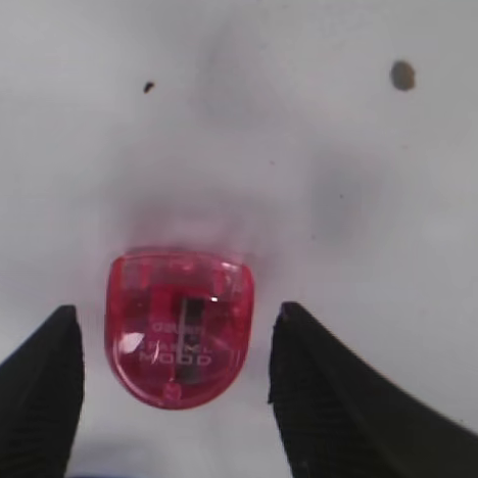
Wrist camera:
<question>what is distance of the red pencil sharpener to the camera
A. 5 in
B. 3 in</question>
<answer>A</answer>
